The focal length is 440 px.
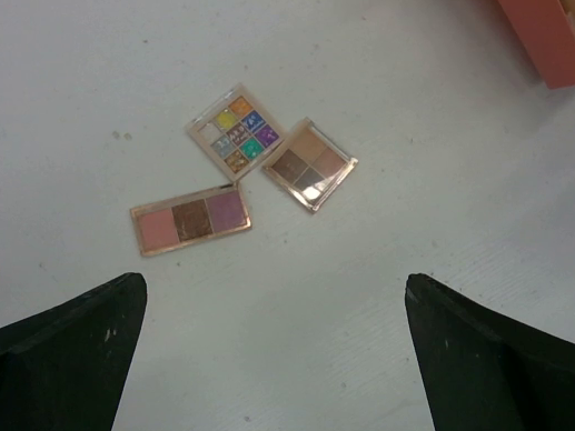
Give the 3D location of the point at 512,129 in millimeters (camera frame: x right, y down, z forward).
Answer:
(230, -88, 445)

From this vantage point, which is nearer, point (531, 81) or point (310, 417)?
point (310, 417)

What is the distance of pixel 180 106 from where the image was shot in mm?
426

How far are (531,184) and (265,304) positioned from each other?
0.960 ft

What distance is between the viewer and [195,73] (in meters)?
0.432

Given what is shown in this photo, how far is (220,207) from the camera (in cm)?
40.8

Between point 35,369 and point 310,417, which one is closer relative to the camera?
point 35,369

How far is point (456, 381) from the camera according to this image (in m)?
0.103

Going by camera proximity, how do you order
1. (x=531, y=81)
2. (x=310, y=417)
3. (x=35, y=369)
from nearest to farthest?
(x=35, y=369) → (x=310, y=417) → (x=531, y=81)

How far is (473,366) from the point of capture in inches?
3.67

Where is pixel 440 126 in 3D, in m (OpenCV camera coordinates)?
(0.155, -0.090, 0.440)

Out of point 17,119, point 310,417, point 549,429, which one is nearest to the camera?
point 549,429

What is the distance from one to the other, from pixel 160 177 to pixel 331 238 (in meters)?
0.172

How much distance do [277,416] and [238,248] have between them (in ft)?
0.515

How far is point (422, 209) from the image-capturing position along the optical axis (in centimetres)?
42.5

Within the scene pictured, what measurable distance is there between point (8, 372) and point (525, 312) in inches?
17.51

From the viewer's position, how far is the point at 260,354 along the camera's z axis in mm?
393

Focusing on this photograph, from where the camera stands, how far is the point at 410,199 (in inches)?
16.77

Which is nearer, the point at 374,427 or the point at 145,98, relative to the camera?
the point at 374,427

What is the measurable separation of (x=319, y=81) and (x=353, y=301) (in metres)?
0.219

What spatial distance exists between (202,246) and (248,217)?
0.050m

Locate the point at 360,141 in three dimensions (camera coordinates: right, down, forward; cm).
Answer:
(7.2, -7.3, 43.2)

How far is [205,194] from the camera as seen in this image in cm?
40.9
